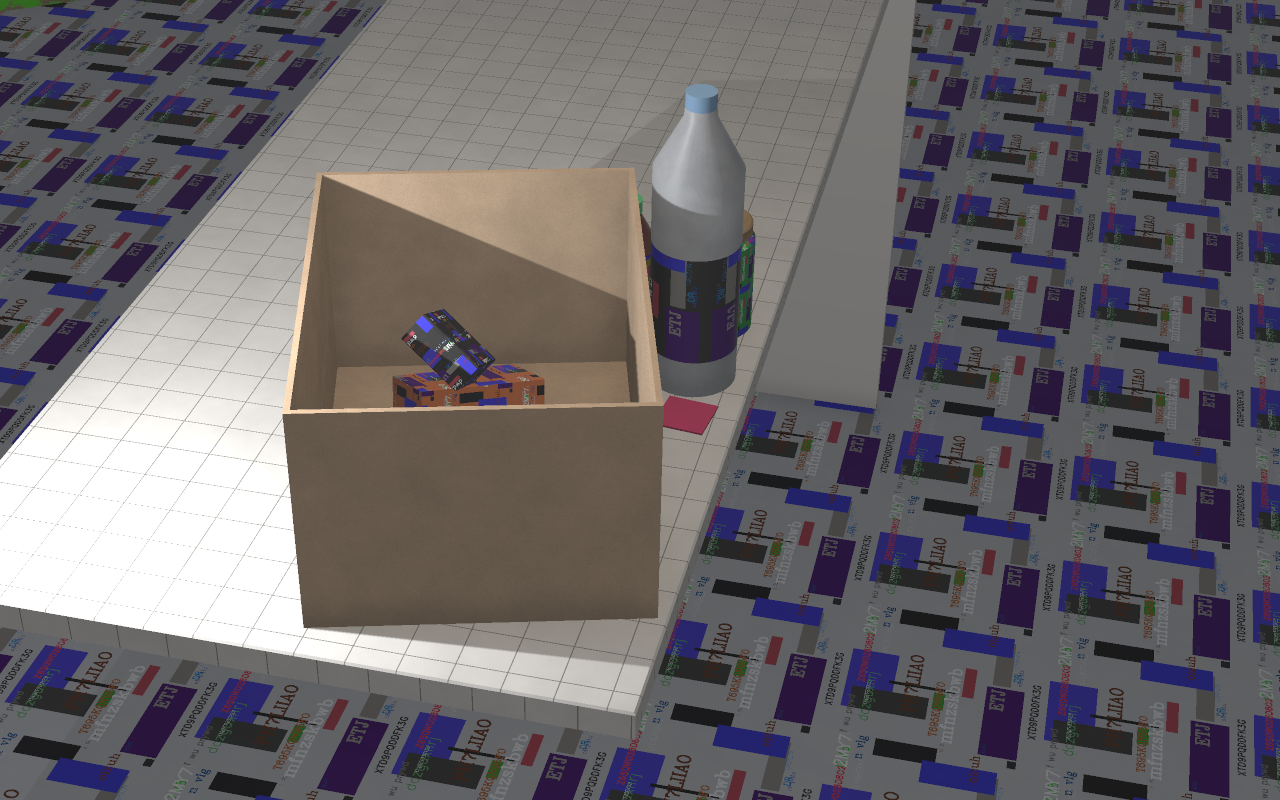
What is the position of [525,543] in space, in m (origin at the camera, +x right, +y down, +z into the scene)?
(-0.095, 0.119, 1.715)

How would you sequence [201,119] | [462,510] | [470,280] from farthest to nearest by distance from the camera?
[201,119], [470,280], [462,510]

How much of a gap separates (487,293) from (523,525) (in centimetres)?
39.6

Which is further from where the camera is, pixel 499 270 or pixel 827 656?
pixel 827 656

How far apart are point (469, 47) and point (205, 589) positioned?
44.06 inches

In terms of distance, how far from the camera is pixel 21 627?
1.783 metres

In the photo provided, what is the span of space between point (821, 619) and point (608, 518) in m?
1.555

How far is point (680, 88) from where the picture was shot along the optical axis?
261.7 cm

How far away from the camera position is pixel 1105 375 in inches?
149.19

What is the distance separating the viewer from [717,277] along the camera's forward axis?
1974mm

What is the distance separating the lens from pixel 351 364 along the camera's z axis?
6.806 ft

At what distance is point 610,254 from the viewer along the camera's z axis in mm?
2021

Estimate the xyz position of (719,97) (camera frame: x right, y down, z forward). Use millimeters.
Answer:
(100, -379, 2598)

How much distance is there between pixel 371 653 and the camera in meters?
1.727

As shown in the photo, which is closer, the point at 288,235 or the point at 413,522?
the point at 413,522

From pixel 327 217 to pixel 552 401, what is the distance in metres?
0.281

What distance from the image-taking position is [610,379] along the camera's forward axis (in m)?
2.065

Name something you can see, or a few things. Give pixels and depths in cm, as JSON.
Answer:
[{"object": "tile", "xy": [687, 415], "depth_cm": 201.7}, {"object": "bottle", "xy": [697, 250], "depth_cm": 195.2}]
